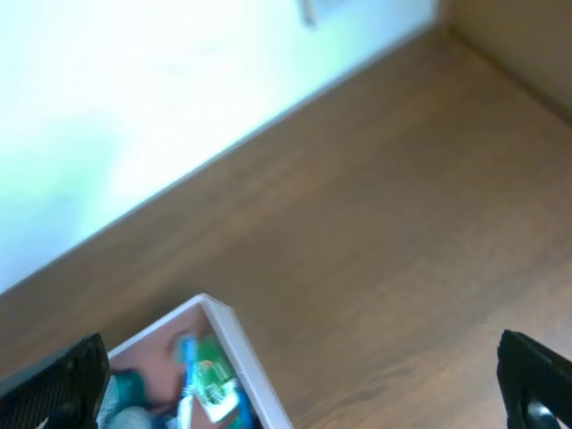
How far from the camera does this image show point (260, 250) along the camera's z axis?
55.8cm

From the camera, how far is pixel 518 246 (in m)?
0.480

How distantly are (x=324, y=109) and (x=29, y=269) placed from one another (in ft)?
1.782

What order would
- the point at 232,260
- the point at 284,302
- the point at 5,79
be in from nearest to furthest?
the point at 5,79 → the point at 284,302 → the point at 232,260

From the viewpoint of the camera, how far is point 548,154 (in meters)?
0.520

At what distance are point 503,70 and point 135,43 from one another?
53.2 cm

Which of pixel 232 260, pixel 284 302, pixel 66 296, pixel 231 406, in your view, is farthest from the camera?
pixel 66 296

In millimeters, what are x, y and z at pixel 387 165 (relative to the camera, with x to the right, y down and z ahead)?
(151, -73, 568)

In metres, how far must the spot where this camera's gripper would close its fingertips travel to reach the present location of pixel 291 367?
0.420

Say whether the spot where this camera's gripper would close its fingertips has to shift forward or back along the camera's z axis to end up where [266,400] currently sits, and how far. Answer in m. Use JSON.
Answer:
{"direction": "forward", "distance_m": 0.323}

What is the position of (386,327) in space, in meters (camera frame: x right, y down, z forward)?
(0.125, 0.140, 0.477)

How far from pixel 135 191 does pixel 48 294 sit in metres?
0.213

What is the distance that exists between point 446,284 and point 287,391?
238 millimetres

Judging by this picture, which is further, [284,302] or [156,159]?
[156,159]

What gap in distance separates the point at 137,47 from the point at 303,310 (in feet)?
1.230

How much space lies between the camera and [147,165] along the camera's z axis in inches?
22.86

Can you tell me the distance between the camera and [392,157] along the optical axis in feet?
1.879

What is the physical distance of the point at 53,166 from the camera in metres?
0.498

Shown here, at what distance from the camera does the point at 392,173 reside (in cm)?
56.1

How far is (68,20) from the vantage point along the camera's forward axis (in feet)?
1.249

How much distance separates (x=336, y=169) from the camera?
585mm

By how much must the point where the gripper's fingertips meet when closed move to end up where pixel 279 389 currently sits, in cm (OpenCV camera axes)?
(-0.9, 18.1, 38.1)

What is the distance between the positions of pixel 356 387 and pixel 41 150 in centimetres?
47.7

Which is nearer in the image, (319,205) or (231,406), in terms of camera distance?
(231,406)

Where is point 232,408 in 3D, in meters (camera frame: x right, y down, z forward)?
(-0.062, 0.227, 0.452)

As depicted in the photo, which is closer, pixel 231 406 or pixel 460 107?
pixel 231 406

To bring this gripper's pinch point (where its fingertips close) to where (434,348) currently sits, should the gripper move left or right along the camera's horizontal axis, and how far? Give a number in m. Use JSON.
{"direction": "right", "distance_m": 0.175}
